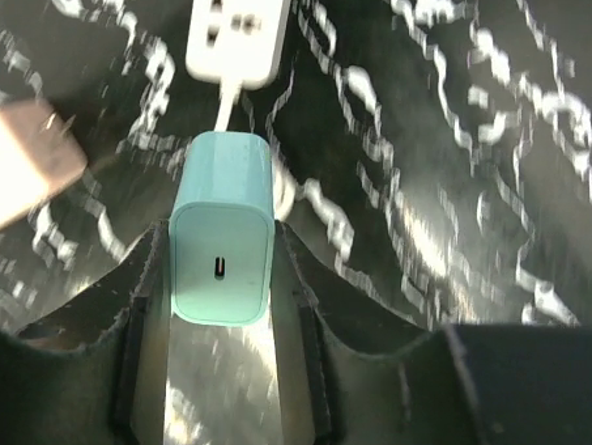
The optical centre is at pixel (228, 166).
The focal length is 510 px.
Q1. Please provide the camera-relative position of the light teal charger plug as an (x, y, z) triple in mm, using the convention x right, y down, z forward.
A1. (-2, 15, 129)

